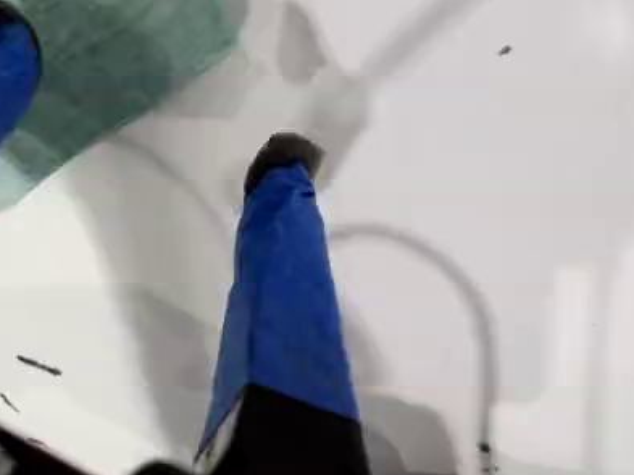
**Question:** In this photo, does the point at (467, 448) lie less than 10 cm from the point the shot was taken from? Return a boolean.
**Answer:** false

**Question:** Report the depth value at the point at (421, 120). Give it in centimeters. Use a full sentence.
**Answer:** The estimated depth of the point at (421, 120) from the camera is 20.0 cm.

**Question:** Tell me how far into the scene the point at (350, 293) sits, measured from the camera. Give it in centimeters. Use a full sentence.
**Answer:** In camera coordinates, the point at (350, 293) has a depth of 22.9 cm.

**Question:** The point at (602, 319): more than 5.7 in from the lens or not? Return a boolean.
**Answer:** true

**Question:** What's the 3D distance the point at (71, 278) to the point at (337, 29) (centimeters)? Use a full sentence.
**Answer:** Taking depth into account, the point at (71, 278) and the point at (337, 29) are 12.4 cm apart.

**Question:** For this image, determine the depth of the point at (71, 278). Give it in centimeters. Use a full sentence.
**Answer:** Along the camera's viewing axis, the point at (71, 278) is 25.5 cm out.

